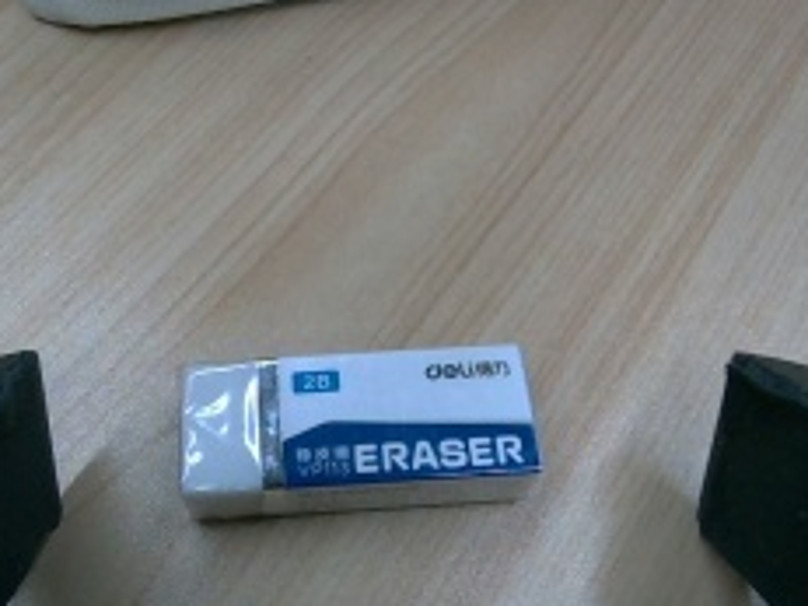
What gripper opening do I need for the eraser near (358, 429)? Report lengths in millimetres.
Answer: 19 mm
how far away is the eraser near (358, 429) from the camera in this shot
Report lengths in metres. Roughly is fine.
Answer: 0.09 m
